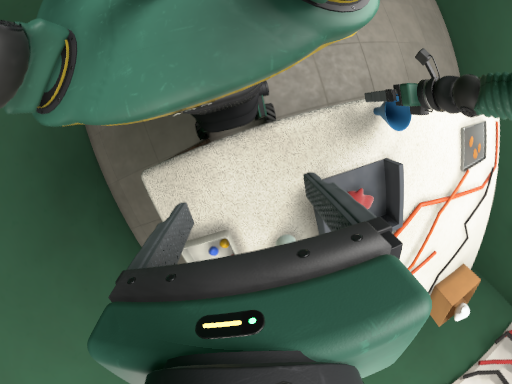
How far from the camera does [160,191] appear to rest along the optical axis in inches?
21.37

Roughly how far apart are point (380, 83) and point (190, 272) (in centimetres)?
162.5

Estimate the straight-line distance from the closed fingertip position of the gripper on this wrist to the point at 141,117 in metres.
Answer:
0.159

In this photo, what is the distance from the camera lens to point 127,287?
0.213 feet

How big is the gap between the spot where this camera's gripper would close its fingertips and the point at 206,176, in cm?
37.5

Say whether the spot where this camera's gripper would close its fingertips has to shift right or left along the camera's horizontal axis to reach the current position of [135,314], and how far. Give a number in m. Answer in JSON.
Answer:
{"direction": "left", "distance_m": 0.031}

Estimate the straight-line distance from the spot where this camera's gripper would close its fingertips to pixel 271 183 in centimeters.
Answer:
37.1

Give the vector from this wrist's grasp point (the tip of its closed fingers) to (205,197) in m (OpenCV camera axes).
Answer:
(-0.133, 0.008, 0.371)

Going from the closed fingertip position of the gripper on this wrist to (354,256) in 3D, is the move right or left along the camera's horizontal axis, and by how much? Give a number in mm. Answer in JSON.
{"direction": "right", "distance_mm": 41}

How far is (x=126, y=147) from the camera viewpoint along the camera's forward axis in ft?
3.951

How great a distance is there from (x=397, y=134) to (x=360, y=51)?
100.1 centimetres

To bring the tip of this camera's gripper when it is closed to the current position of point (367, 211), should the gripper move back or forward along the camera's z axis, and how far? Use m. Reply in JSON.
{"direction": "back", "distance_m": 0.089}

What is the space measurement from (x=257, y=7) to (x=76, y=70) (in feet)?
0.780

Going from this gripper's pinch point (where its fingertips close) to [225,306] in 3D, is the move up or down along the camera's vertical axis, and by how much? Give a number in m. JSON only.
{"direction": "down", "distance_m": 0.026}

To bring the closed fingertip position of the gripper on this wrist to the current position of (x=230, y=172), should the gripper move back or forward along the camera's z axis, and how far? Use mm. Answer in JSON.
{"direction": "forward", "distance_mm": 350}

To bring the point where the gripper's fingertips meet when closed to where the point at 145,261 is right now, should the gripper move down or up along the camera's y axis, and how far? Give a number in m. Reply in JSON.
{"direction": "down", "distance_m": 0.033}

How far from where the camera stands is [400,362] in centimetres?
105.0

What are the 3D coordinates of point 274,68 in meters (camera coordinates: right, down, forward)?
(0.020, -0.134, 0.190)

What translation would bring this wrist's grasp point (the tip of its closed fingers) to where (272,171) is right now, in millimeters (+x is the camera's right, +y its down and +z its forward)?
(53, -62, 354)

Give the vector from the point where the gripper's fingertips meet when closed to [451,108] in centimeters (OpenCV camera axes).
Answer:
(34.3, -15.0, 2.2)
